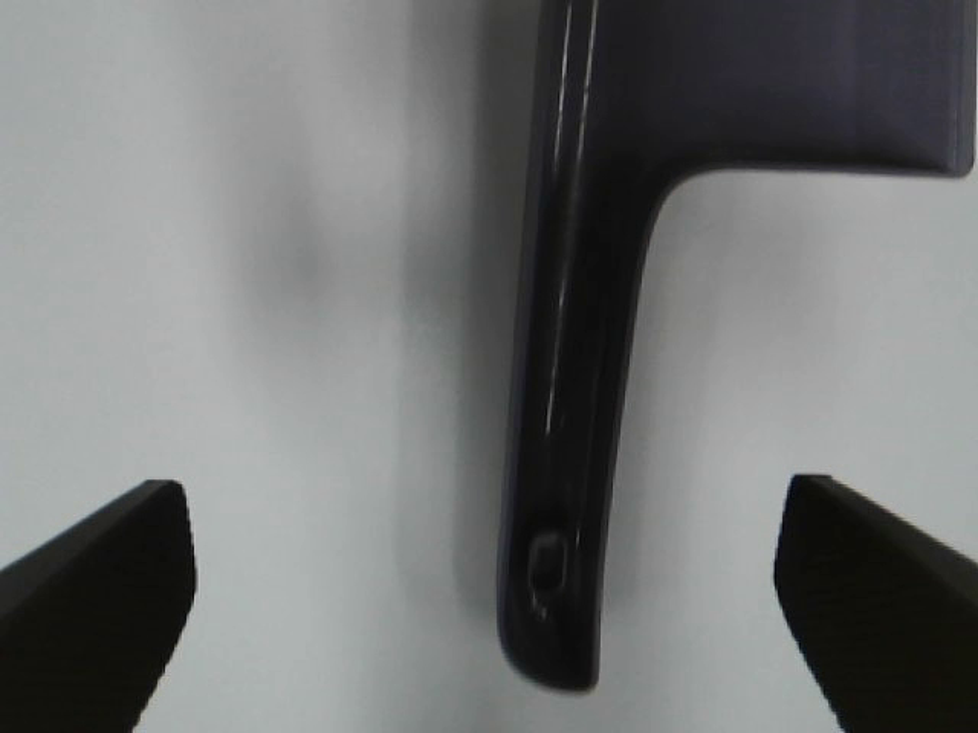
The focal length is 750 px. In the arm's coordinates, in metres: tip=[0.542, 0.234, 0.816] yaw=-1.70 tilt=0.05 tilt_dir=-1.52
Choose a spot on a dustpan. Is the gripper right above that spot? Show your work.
Dustpan: pixel (573, 460)
Going straight down, the gripper lands at: (464, 318)
Offset right in the image ≈ 0.032 m
Offset up in the image ≈ -0.040 m
Image right, in the arm's axes = (cos(yaw), sin(yaw)) = (cos(-1.70), sin(-1.70)) = (-0.129, -0.992)
Image up, in the arm's axes = (-sin(yaw), cos(yaw)) = (0.992, -0.129)
Move = offset right * image right + offset up * image up = 0.032 * (-0.129, -0.992) + (-0.040) * (0.992, -0.129) = (-0.044, -0.027) m
Target = tip + move = (0.542, 0.234) + (-0.044, -0.027) = (0.498, 0.207) m
Length of the move = sqrt((-0.044)^2 + (-0.027)^2) = 0.052 m
Lined up (within 0.02 m)? 0.052 >= 0.02, so no
